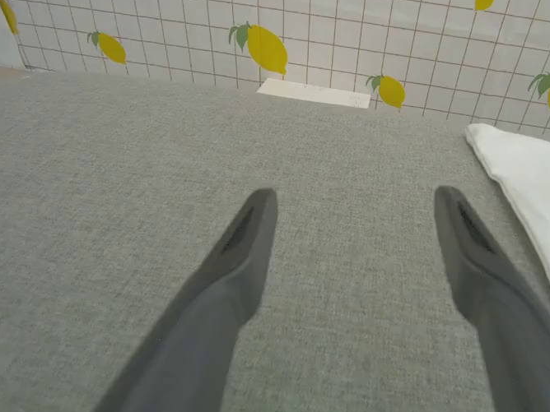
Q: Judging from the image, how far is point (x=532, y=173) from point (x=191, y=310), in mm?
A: They're about 235 millimeters apart.
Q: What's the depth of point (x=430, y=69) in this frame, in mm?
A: Looks like 732 millimeters.
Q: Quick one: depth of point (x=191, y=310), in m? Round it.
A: The camera is 0.08 meters from point (x=191, y=310).
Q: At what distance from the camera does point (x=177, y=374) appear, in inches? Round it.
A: Estimated at 3 inches.
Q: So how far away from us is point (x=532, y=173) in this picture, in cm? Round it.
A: It's 23 centimeters away.
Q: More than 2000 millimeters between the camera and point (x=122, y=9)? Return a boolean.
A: False
